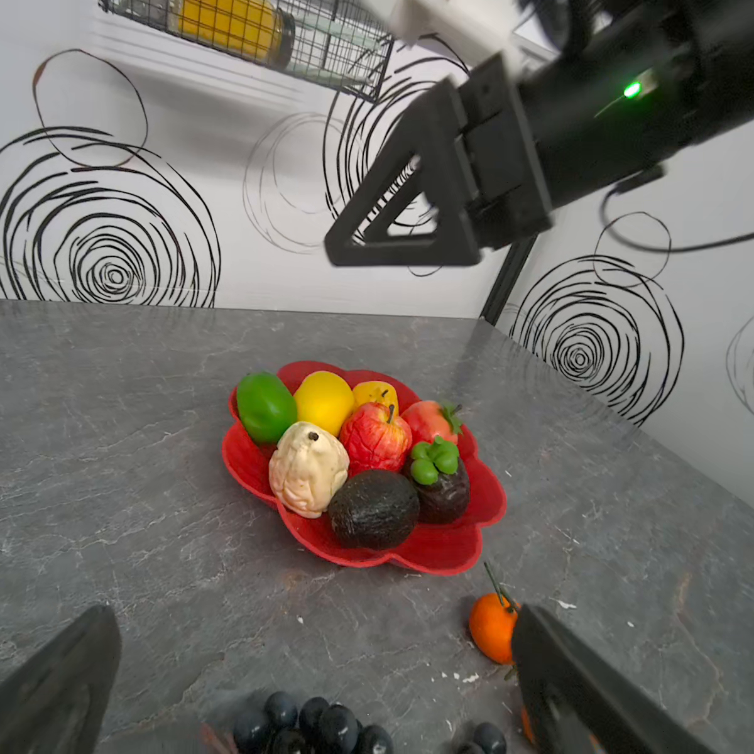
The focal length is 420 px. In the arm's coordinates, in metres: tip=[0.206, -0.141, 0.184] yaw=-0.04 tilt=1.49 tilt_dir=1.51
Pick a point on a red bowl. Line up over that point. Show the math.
Red bowl: pixel (440, 551)
Going straight down, the gripper lands: below the picture
Gap right in the picture ≈ 0.141 m
Gap up in the picture ≈ 0.160 m
Picture right, in the arm's axes = (cos(yaw), sin(yaw)) = (cos(-0.04), sin(-0.04)) = (0.999, -0.040)
Picture up, in the arm's axes = (-sin(yaw), cos(yaw)) = (0.040, 0.999)
Move = gap right * picture right + gap up * picture up = 0.141 * (0.999, -0.040) + 0.160 * (0.040, 0.999) = (0.147, 0.154) m
Target = tip + move = (0.206, -0.141) + (0.147, 0.154) = (0.353, 0.013) m
Length of the move = sqrt(0.147^2 + 0.154^2) = 0.213 m
Already lined up (within 0.02 m)? 0.213 >= 0.02, so no
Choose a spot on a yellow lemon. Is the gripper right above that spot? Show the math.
Yellow lemon: pixel (323, 394)
Going straight down, the gripper lands: below the picture
Gap right in the picture ≈ 0.041 m
Gap up in the picture ≈ 0.285 m
Picture right, in the arm's axes = (cos(yaw), sin(yaw)) = (cos(-0.04), sin(-0.04)) = (0.999, -0.040)
Picture up, in the arm's axes = (-sin(yaw), cos(yaw)) = (0.040, 0.999)
Move = gap right * picture right + gap up * picture up = 0.041 * (0.999, -0.040) + 0.285 * (0.040, 0.999) = (0.052, 0.283) m
Target = tip + move = (0.206, -0.141) + (0.052, 0.283) = (0.258, 0.142) m
Length of the move = sqrt(0.052^2 + 0.283^2) = 0.288 m
Lined up (within 0.02 m)? 0.288 >= 0.02, so no
